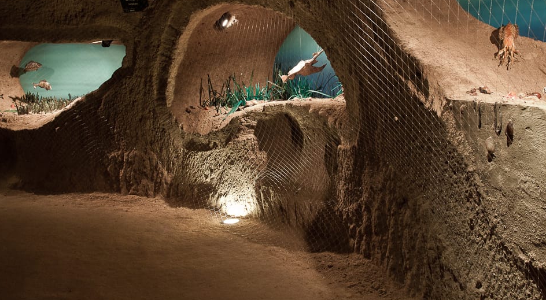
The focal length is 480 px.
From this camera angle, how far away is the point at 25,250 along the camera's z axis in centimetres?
321

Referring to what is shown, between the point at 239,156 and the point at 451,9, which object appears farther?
the point at 239,156

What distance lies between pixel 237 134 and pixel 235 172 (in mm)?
384

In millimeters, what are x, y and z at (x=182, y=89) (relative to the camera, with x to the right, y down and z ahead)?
(-1010, -681, 5410)

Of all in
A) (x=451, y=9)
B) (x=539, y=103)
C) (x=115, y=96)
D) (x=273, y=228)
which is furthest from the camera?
(x=115, y=96)

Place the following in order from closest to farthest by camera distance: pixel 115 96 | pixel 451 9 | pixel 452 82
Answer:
1. pixel 452 82
2. pixel 451 9
3. pixel 115 96

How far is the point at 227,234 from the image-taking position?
4.24m

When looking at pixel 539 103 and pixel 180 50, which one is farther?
pixel 180 50

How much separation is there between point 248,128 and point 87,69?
19.5 feet

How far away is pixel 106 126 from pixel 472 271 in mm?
4217

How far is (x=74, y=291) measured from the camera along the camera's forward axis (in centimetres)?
279

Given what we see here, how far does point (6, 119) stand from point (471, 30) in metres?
5.79

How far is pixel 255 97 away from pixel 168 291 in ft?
9.10

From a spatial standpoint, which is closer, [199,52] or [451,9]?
[451,9]

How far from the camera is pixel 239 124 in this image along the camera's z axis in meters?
4.69

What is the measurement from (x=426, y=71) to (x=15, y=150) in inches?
207

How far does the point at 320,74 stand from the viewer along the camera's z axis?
5204mm

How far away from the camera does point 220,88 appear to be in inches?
227

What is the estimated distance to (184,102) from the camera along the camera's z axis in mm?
5416

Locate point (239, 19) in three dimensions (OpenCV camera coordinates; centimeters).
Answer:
(-38, -151, 558)

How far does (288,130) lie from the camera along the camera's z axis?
4.51 meters

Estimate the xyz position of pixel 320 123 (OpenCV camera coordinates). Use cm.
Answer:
(39, -22, 397)

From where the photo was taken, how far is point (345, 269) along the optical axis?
3644mm
